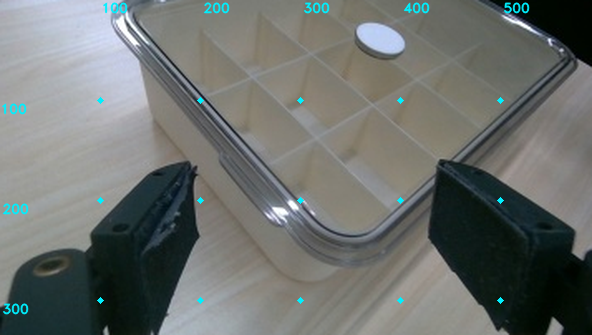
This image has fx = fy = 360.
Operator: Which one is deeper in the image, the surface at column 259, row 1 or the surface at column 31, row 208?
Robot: The surface at column 259, row 1
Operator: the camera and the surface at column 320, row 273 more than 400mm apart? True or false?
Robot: False
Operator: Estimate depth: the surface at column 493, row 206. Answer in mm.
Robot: 78mm
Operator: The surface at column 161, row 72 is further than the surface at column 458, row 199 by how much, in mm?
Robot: 100mm
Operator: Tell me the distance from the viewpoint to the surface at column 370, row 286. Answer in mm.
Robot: 227mm
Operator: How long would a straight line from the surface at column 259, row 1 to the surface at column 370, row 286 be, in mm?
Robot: 229mm
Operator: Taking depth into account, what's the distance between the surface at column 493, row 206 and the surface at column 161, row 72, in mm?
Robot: 171mm
